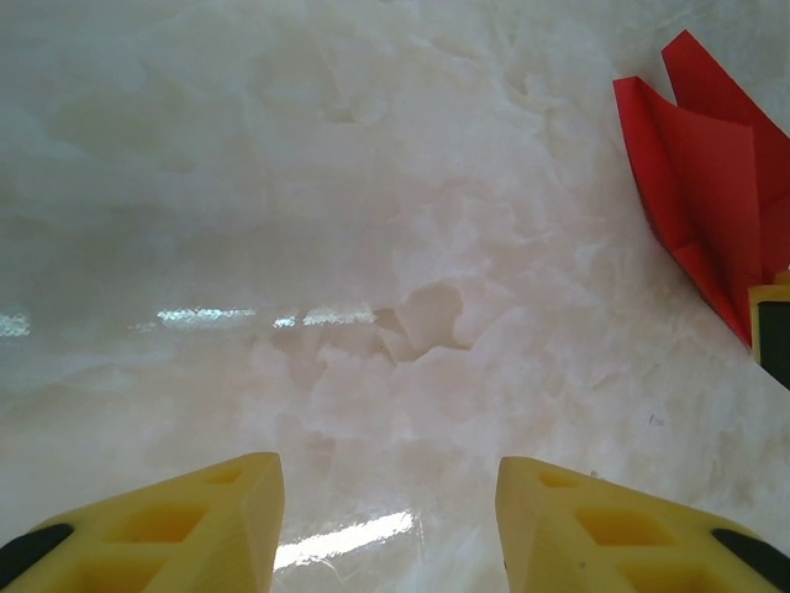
1. From the fingertips, how would one move along the gripper's axes to arrive at the paper plane at <710, 173>? (in cm) No need to be exact. Just the number. Count right and down and forward as positive.
(15, -3, 17)
